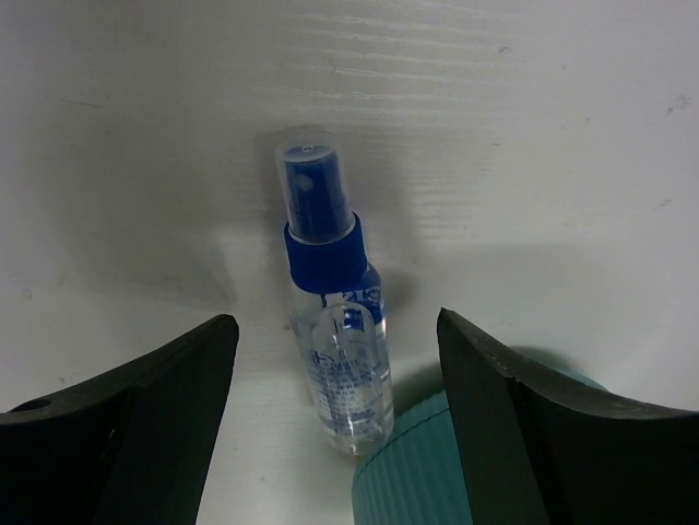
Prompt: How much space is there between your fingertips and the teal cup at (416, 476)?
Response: about 7.7 centimeters

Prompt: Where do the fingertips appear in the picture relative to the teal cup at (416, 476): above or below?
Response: above

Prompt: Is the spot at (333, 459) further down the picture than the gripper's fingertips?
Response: yes

